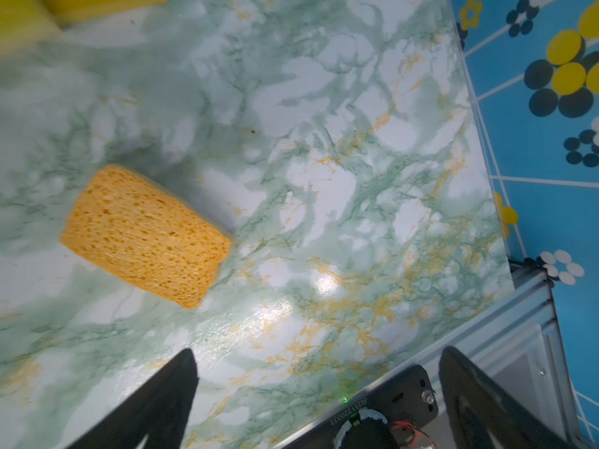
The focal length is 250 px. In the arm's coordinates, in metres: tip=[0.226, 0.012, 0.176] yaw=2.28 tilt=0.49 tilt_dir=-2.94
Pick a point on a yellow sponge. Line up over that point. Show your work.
Yellow sponge: pixel (66, 16)
Where the gripper would land: (269, 266)
Offset right in the image ≈ -0.156 m
Offset up in the image ≈ 0.191 m
Image right, in the arm's axes = (cos(yaw), sin(yaw)) = (cos(2.28), sin(2.28)) = (-0.651, 0.759)
Image up, in the arm's axes = (-sin(yaw), cos(yaw)) = (-0.759, -0.651)
Move = offset right × image right + offset up × image up = -0.156 × (-0.651, 0.759) + 0.191 × (-0.759, -0.651) = (-0.043, -0.243) m
Target = tip + move = (0.226, 0.012) + (-0.043, -0.243) = (0.183, -0.231) m
Distance to move = √((-0.043)² + (-0.243)²) = 0.247 m
Already lined up (within 0.02 m)? 0.247 ≥ 0.02, so no
